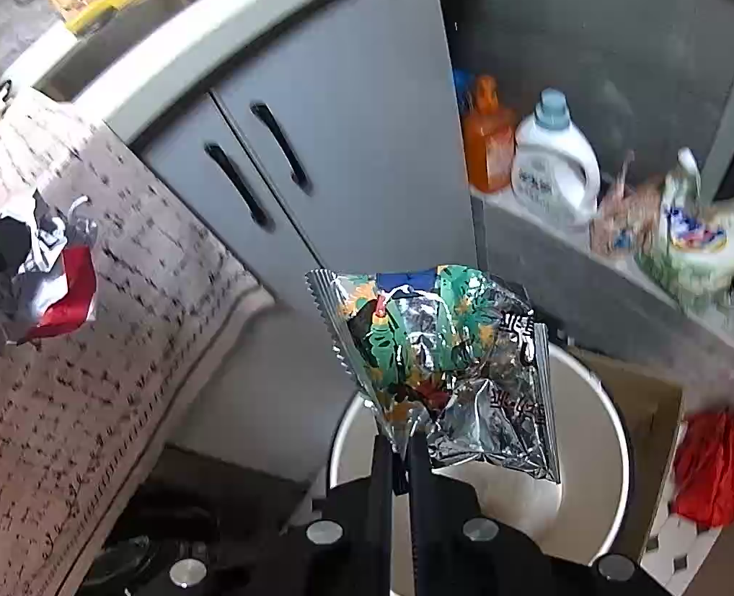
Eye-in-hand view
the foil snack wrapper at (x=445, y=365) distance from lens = 6 inches
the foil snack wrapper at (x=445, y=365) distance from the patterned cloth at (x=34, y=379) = 15 inches
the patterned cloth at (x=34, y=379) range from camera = 13 inches
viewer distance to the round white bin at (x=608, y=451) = 12 inches
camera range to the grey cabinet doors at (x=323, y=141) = 20 inches
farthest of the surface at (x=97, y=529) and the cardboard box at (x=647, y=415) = the cardboard box at (x=647, y=415)
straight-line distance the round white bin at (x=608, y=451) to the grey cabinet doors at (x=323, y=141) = 17 inches
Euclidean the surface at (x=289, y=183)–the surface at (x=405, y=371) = 16 inches
